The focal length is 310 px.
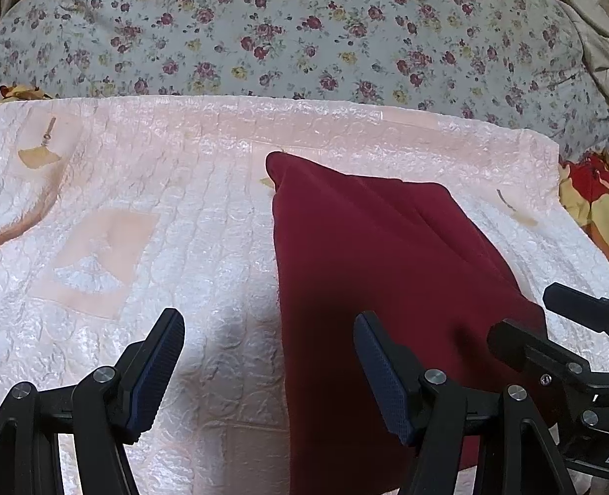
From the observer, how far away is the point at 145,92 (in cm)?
39.9

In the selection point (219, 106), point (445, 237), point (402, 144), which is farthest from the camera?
point (402, 144)

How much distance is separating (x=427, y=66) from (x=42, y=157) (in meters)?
0.62

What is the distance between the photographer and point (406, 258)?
7.71 inches

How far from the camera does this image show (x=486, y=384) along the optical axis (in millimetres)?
139

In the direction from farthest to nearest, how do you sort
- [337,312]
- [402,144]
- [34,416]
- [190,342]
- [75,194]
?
[402,144], [75,194], [190,342], [337,312], [34,416]

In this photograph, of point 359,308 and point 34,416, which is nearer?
point 34,416

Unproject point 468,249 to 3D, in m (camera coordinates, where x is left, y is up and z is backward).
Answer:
(-0.127, -0.002, -0.210)

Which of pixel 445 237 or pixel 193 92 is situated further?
pixel 193 92

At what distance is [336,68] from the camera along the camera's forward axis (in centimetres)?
42.2

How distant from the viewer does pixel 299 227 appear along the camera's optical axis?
0.665 feet

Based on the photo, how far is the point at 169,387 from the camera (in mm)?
168

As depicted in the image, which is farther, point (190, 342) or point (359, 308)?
point (190, 342)

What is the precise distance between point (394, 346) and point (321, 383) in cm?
6.3

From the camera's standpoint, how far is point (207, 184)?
0.35 m

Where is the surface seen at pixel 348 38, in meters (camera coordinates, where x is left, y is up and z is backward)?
(-0.083, 0.338, -0.411)

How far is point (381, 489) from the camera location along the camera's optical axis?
0.349 ft

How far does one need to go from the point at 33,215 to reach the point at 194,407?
0.31 meters

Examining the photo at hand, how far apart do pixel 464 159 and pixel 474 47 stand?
243 millimetres

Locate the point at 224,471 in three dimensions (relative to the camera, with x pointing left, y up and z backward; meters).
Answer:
(0.043, -0.134, -0.141)

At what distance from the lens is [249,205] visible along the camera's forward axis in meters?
0.32

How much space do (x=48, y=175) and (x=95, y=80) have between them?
0.22m

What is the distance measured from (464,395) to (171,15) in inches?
23.49
